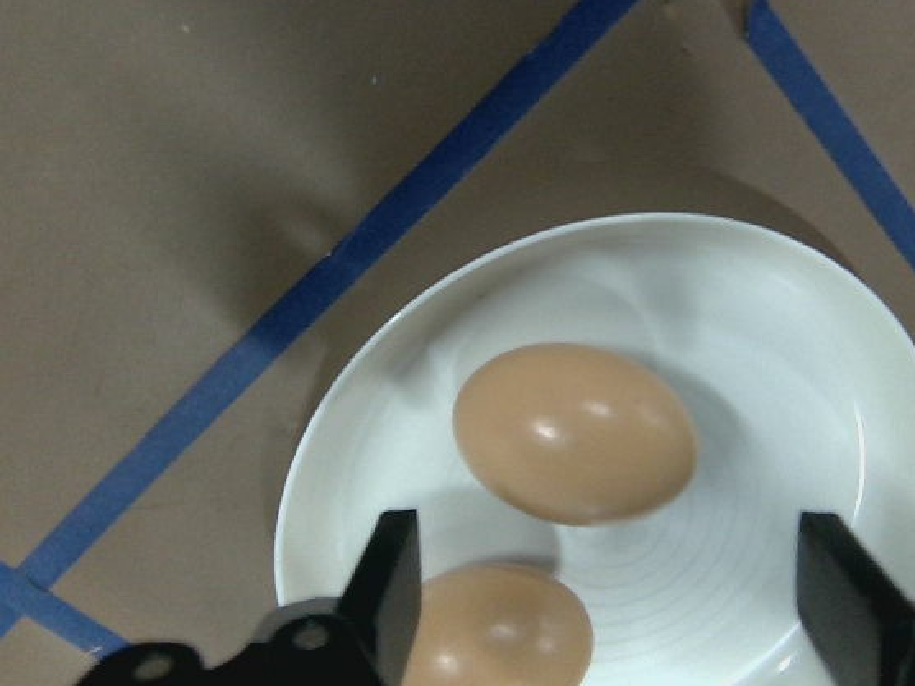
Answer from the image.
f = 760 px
Operator: Could you tell me the width of the brown egg at pixel (570, 430), in mm? Digits only.
Robot: 64
Operator: What's the camera depth reading for the brown egg at pixel (570, 430), in mm? Digits only.
Robot: 187
